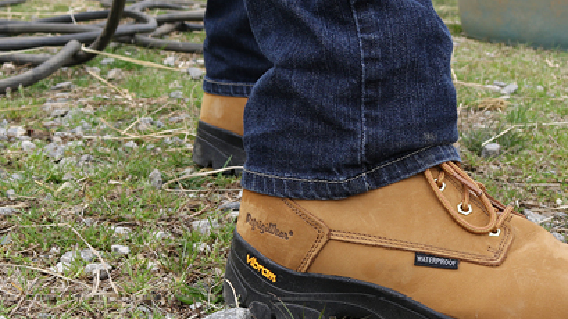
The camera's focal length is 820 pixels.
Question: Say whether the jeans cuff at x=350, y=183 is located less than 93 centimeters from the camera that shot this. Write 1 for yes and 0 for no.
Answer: 1

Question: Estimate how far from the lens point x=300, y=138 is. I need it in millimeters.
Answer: Approximately 548 millimeters.

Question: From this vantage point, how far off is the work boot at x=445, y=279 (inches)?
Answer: About 22.0 inches from the camera.

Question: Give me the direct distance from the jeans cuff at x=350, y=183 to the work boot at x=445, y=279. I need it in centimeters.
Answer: It comes to 9.1 centimeters.

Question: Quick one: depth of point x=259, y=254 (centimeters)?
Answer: 59.4 centimeters or so.

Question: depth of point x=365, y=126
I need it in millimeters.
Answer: Looks like 535 millimeters.

